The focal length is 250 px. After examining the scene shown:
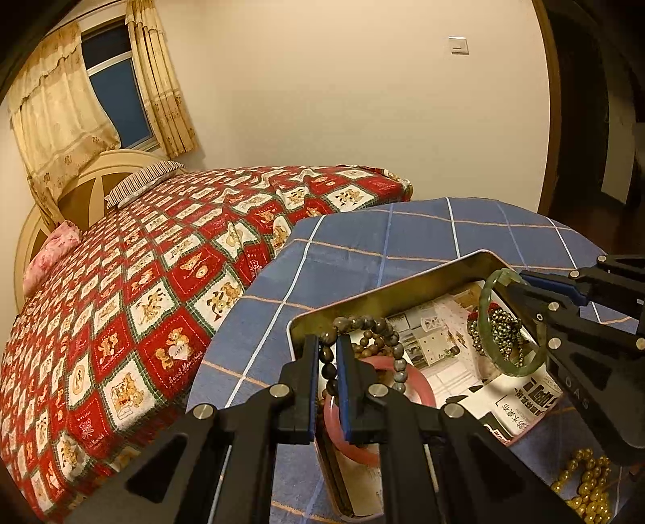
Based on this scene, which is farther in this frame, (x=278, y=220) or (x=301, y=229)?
(x=278, y=220)

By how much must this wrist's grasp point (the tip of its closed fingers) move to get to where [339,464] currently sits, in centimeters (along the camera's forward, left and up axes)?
(0.3, -1.0, -9.1)

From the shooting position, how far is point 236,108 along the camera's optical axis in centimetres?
177.8

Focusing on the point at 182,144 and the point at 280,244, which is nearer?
the point at 280,244

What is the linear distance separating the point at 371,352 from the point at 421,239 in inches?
7.27

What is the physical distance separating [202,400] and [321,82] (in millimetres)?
1698

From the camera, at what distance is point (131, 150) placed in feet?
4.289

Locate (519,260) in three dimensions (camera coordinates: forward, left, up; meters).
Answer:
(0.240, -0.243, 0.022)

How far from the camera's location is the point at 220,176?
34.64 inches

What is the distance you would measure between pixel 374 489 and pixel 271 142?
2186 millimetres

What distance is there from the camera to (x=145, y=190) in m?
1.269

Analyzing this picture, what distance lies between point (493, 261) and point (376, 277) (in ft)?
0.418

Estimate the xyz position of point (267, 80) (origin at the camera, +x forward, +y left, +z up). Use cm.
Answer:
(140.2, 44.0, 149.6)

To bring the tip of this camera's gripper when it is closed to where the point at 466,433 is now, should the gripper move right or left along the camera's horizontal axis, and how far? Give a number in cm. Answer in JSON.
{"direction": "right", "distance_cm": 3.9}

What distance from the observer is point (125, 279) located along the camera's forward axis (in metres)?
0.382

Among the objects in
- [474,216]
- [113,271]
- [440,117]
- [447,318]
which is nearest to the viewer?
[447,318]

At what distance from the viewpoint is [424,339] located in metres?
0.200

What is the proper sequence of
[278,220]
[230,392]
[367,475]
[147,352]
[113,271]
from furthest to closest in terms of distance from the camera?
[113,271] → [278,220] → [147,352] → [230,392] → [367,475]

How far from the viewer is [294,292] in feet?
0.876

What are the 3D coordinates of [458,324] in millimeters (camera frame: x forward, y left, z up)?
(201, -121, -43)

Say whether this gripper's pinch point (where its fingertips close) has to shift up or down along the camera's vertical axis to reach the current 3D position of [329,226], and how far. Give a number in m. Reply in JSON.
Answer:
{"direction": "up", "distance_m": 0.102}

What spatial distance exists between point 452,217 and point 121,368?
51.0 centimetres

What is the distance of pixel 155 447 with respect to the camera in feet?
0.137

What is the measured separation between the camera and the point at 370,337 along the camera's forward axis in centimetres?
19.0

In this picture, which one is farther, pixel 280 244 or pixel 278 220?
pixel 278 220

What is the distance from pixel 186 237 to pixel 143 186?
1370 millimetres

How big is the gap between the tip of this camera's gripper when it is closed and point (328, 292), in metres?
0.132
